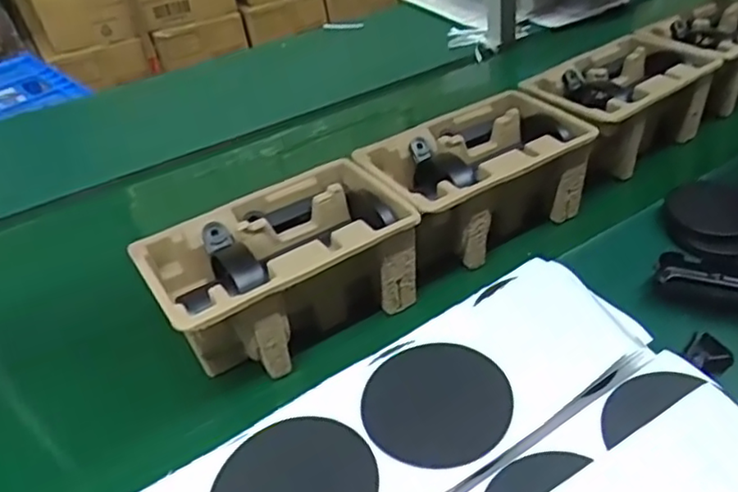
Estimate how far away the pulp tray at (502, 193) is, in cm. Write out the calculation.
Edges: (353, 159), (598, 131)
True span ≈ 26.8 cm
Span in pixels = √((598 - 353)² + (159 - 131)²) = 247 px
Focal length ≈ 630 px
Distance from the camera = focal length × true span / span in pixels = 630 × 26.8 / 247 = 68.4 cm
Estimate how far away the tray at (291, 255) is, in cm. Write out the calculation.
Edges: (169, 322), (421, 219)
True span ≈ 25.5 cm
Span in pixels = √((421 - 169)² + (322 - 219)²) = 272 px
Distance from the camera = focal length × true span / span in pixels = 630 × 25.5 / 272 = 59.1 cm
